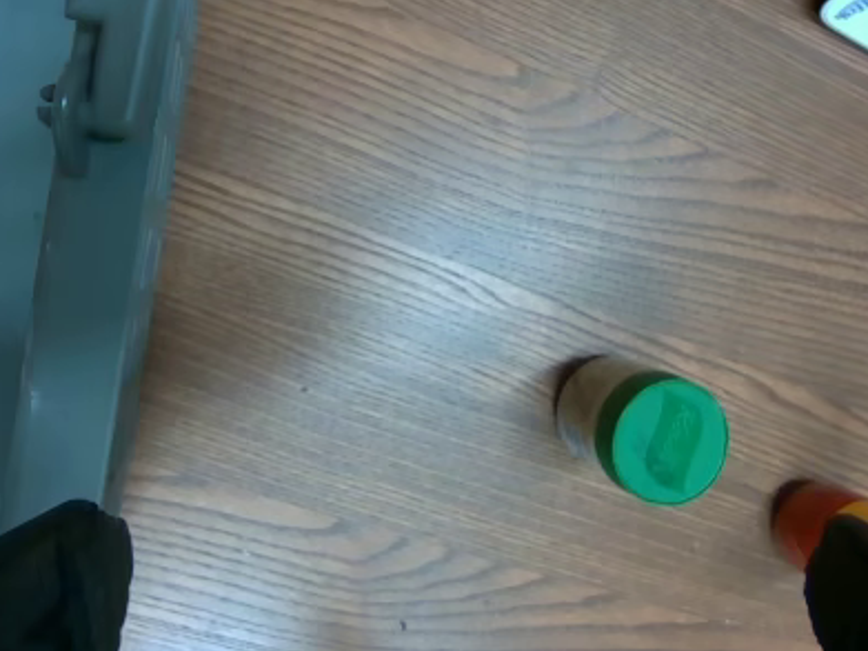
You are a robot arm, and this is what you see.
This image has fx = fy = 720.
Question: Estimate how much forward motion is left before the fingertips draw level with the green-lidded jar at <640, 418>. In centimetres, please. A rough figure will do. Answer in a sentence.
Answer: The gripper's remaining advance to be level with the green-lidded jar at <640, 418> is 22 cm.

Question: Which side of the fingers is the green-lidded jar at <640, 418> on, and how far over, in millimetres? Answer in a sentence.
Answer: I need to move sideways to line up with the green-lidded jar at <640, 418>, and the move is 89 mm right.

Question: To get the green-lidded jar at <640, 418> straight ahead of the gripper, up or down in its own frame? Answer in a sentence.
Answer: In the gripper's own frame, pointing straight at the green-lidded jar at <640, 418> requires the gripper to move down.

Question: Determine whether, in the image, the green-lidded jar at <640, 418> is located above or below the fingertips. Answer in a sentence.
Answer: In the image, the green-lidded jar at <640, 418> is above the fingertips.

